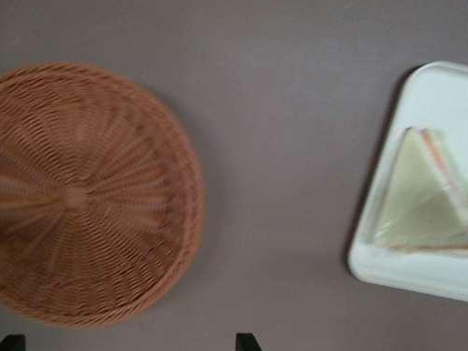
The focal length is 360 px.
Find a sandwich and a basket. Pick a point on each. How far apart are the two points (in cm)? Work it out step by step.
Sandwich: pixel (427, 195), depth ≈ 44.1 cm
Basket: pixel (66, 195), depth ≈ 43.9 cm
Gap across the image ≈ 43.9 cm
Depth gap = 44.1 - 43.9 = 0.2 cm
Total distance = √(gap across the image² + depth gap²) = √(43.9² + 0.2²) = 43.9 cm
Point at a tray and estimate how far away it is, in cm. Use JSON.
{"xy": [442, 102], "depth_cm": 42.0}
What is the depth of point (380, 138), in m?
0.430
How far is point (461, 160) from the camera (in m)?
0.433
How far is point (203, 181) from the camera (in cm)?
44.3
